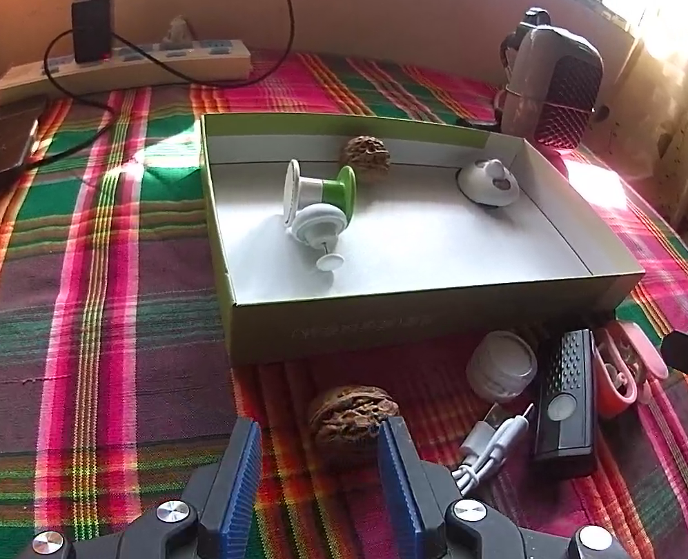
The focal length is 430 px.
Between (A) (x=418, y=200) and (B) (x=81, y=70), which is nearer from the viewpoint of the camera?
(A) (x=418, y=200)

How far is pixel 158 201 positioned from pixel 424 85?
0.383 m

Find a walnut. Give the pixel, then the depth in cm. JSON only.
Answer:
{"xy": [366, 152], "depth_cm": 24.0}

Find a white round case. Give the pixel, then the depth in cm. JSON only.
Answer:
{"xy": [501, 367], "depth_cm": 15.7}

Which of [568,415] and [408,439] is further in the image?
[568,415]

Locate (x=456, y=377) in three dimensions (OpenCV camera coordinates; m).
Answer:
(0.048, 0.040, 0.172)

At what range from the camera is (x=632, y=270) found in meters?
0.222

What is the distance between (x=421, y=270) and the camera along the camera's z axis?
21.4 cm

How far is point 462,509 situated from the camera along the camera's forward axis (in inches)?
2.90

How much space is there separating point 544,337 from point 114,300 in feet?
0.674

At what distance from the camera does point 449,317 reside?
0.170m

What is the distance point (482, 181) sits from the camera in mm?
271

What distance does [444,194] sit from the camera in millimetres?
274

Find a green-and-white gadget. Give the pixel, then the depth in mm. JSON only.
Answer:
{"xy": [318, 204], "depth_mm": 193}

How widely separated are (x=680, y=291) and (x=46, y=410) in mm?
436

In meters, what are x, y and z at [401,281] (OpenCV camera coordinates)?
(0.028, 0.001, 0.205)

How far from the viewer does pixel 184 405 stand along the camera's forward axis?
137 millimetres

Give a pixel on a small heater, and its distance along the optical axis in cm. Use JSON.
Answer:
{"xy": [553, 81], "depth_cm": 31.8}

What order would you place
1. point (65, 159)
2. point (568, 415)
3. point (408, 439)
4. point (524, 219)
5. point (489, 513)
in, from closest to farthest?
point (489, 513) < point (408, 439) < point (568, 415) < point (65, 159) < point (524, 219)

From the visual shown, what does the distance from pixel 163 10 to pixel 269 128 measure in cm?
31.4

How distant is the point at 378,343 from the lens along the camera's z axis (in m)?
0.166

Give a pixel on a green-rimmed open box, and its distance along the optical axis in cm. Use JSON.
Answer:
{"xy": [422, 322], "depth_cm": 16.6}

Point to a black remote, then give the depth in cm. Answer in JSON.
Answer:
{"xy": [566, 397], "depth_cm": 14.9}
